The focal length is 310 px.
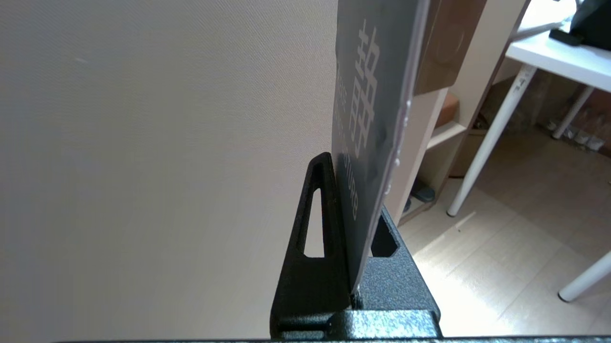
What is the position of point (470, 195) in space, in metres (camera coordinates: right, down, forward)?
(0.757, 0.080, 1.418)

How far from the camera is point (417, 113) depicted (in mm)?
373

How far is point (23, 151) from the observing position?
0.183 metres

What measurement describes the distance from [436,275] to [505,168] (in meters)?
0.795

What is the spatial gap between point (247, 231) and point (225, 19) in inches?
8.56

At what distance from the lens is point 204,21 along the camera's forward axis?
0.626ft

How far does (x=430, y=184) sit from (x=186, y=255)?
1184 mm

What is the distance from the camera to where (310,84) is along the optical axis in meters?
0.265

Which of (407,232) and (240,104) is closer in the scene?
(240,104)

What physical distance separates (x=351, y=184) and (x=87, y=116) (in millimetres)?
182

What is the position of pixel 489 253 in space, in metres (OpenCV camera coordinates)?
(0.715, 0.292, 1.201)

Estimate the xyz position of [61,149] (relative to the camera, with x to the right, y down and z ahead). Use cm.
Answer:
(-15.2, -1.8, 19.3)

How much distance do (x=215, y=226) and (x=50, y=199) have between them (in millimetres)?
136

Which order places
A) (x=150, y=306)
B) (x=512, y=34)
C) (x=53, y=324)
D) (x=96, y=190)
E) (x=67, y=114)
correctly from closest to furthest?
(x=67, y=114) → (x=96, y=190) → (x=53, y=324) → (x=150, y=306) → (x=512, y=34)

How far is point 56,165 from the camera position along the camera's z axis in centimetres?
19.7

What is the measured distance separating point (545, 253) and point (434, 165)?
54.9 cm

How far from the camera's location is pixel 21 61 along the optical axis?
158 mm

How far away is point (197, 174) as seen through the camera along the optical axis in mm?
260

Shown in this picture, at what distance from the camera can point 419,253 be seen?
1.188 metres

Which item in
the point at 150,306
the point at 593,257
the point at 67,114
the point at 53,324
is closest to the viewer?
the point at 67,114

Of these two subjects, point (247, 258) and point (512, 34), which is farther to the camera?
point (512, 34)

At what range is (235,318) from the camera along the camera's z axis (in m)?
0.454

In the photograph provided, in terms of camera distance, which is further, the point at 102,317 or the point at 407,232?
the point at 407,232
